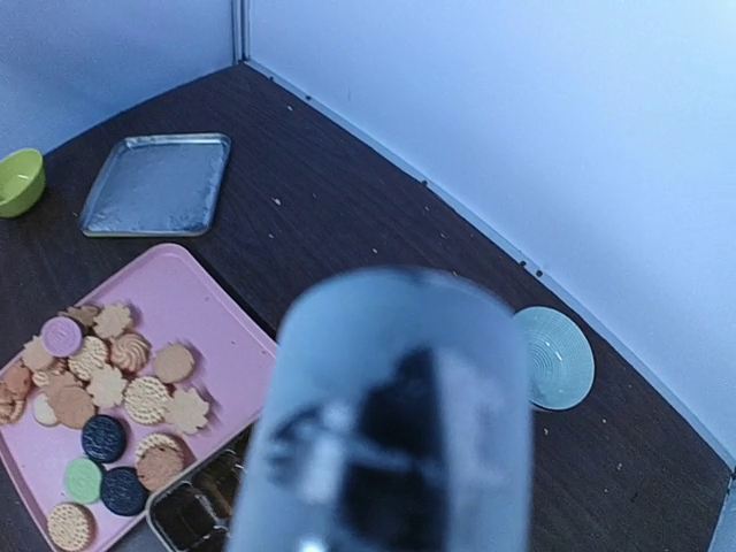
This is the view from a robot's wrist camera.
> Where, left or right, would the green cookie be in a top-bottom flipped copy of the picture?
left
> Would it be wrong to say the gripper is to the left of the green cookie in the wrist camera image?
yes
